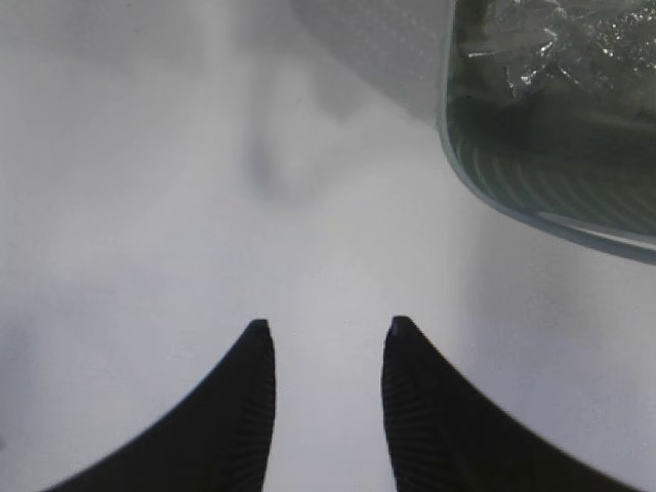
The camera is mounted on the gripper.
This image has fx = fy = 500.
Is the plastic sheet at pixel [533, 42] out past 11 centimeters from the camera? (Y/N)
Y.

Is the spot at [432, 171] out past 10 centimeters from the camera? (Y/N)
Y.

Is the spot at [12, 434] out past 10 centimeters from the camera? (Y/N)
Y.

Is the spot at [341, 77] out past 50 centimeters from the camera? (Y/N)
N.

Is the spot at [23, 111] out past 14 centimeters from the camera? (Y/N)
Y.

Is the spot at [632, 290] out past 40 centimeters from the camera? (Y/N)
N.

